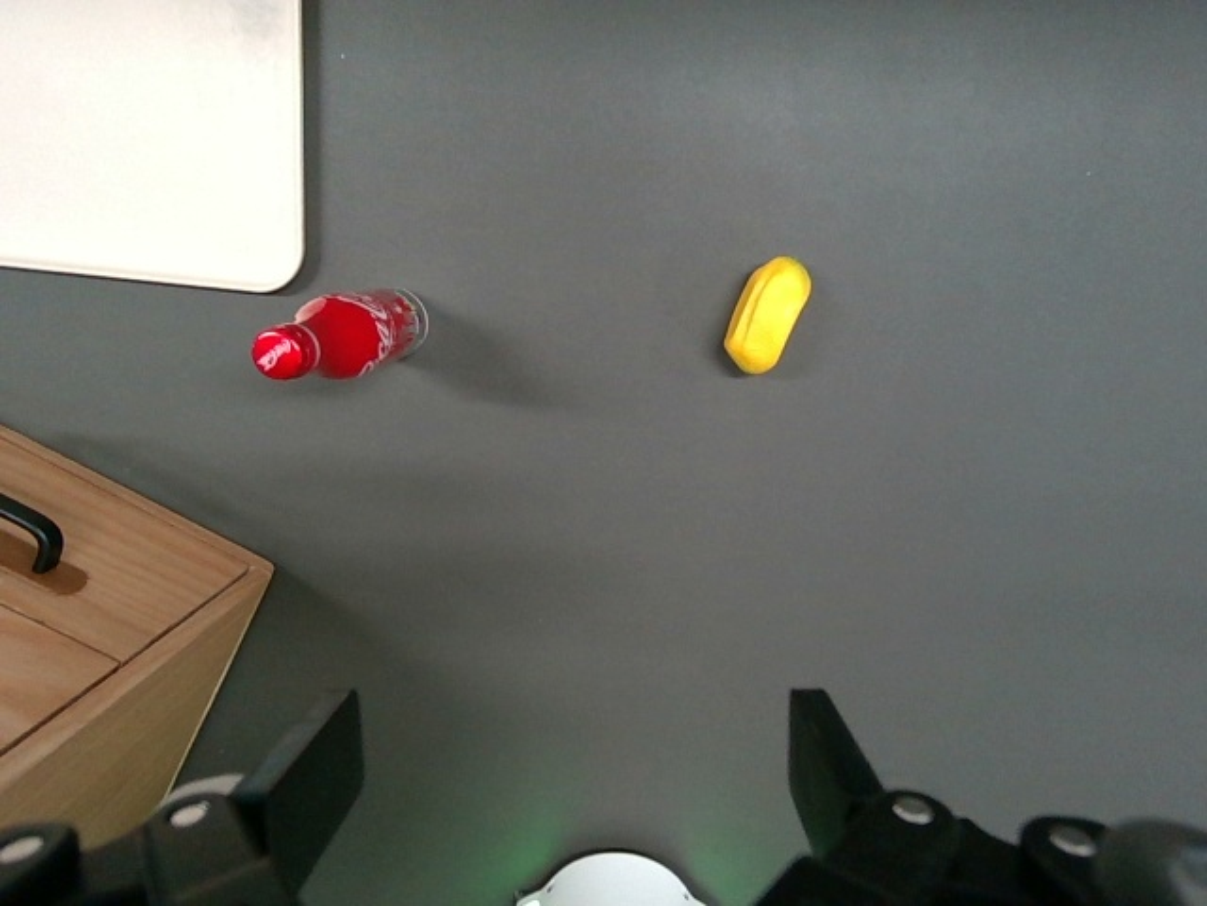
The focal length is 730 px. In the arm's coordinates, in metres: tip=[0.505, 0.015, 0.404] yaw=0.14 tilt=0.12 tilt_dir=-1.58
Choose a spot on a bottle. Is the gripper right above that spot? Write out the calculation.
Bottle: pixel (342, 335)
Going straight down, the gripper lands at: (610, 394)
Gap right in the image ≈ -0.149 m
Gap up in the image ≈ 0.058 m
Image right, in the arm's axes = (cos(yaw), sin(yaw)) = (cos(0.14), sin(0.14)) = (0.990, 0.140)
Image up, in the arm's axes = (-sin(yaw), cos(yaw)) = (-0.140, 0.990)
Move = gap right × image right + gap up × image up = -0.149 × (0.990, 0.140) + 0.058 × (-0.140, 0.990) = (-0.156, 0.037) m
New position = tip + move = (0.505, 0.015) + (-0.156, 0.037) = (0.349, 0.052) m
Distance to move = √((-0.156)² + 0.037²) = 0.160 m
Lined up (within 0.02 m)? 0.160 ≥ 0.02, so no
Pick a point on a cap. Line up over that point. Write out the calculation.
Cap: pixel (287, 348)
Going straight down, the gripper lands at: (610, 394)
Gap right in the image ≈ -0.159 m
Gap up in the image ≈ 0.057 m
Image right, in the arm's axes = (cos(yaw), sin(yaw)) = (cos(0.14), sin(0.14)) = (0.990, 0.140)
Image up, in the arm's axes = (-sin(yaw), cos(yaw)) = (-0.140, 0.990)
Move = gap right × image right + gap up × image up = -0.159 × (0.990, 0.140) + 0.057 × (-0.140, 0.990) = (-0.165, 0.034) m
New position = tip + move = (0.505, 0.015) + (-0.165, 0.034) = (0.340, 0.049) m
Distance to move = √((-0.165)² + 0.034²) = 0.168 m
Lined up before moving (within 0.02 m)? 0.168 ≥ 0.02, so no
